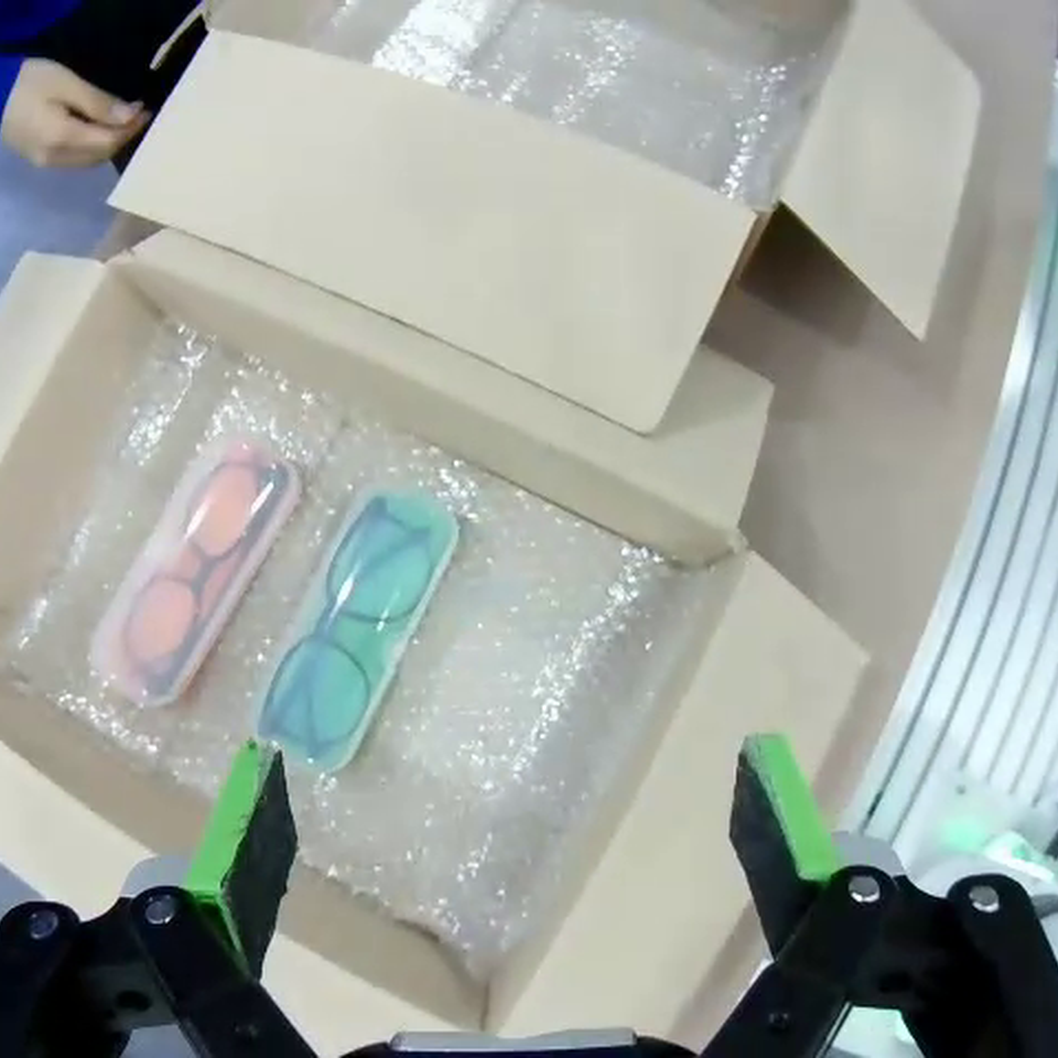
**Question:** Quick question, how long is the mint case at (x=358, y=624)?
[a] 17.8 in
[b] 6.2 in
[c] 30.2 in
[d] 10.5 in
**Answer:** b

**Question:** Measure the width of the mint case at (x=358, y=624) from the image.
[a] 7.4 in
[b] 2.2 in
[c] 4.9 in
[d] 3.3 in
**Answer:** b

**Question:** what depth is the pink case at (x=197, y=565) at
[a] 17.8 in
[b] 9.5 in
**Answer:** a

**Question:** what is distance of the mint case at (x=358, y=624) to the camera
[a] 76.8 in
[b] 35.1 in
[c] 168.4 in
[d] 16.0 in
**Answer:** d

